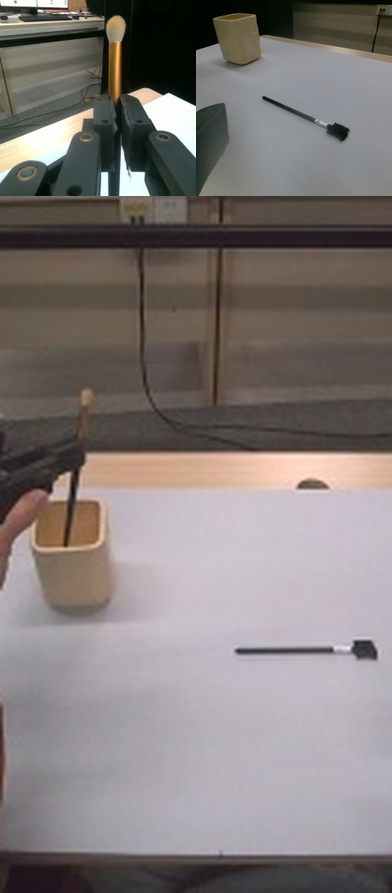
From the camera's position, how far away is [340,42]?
5.184 feet

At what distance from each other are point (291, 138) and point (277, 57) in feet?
0.99

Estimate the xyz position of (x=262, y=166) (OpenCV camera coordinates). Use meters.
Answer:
(-0.036, 0.078, 0.204)

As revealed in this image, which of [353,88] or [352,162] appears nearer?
[352,162]

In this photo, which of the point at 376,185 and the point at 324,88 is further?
the point at 324,88

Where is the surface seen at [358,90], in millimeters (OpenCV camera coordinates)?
(118, -13, 321)

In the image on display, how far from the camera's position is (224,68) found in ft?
1.47

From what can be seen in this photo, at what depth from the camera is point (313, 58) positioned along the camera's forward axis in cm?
46.3

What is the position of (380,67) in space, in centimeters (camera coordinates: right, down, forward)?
(19.3, -6.8, 39.4)

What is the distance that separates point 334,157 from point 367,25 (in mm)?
1440

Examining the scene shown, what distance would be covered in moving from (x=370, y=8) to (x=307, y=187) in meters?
1.47

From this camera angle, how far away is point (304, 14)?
1.65m

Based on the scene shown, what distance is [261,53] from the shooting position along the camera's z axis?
0.52 metres

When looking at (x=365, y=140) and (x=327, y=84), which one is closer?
(x=365, y=140)

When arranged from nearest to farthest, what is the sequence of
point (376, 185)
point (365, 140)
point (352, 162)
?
point (376, 185)
point (352, 162)
point (365, 140)

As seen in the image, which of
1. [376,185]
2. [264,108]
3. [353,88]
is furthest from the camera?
[353,88]

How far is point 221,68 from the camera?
45.1 cm

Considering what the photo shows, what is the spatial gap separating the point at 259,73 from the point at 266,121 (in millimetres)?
173

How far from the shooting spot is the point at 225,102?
1.042 ft

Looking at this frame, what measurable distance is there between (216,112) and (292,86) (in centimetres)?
27.5

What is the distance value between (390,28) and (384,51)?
0.18 meters

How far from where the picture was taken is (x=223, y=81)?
0.39 m

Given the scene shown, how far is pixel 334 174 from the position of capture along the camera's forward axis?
7.40 inches
